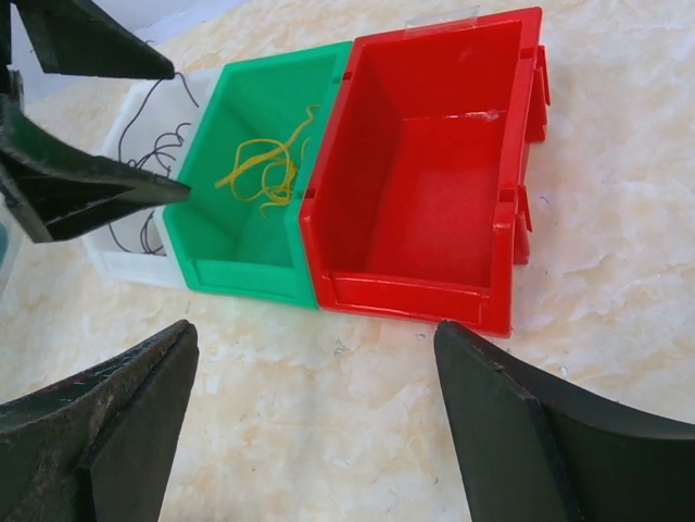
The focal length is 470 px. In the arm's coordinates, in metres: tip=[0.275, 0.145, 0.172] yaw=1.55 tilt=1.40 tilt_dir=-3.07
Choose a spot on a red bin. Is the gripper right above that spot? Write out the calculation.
Red bin: pixel (415, 218)
Where the gripper would land: (450, 419)
Gap right in the picture ≈ -0.006 m
Gap up in the picture ≈ 0.136 m
Picture right, in the arm's axes = (cos(yaw), sin(yaw)) = (cos(1.55), sin(1.55)) = (0.021, 1.000)
Picture up, in the arm's axes = (-sin(yaw), cos(yaw)) = (-1.000, 0.021)
Move = gap right · picture right + gap up · picture up = -0.006 · (0.021, 1.000) + 0.136 · (-1.000, 0.021) = (-0.136, -0.003) m
Target = tip + move = (0.275, 0.145) + (-0.136, -0.003) = (0.139, 0.142) m
Distance to move = √((-0.136)² + (-0.003)²) = 0.136 m
Lined up (within 0.02 m)? 0.136 ≥ 0.02, so no
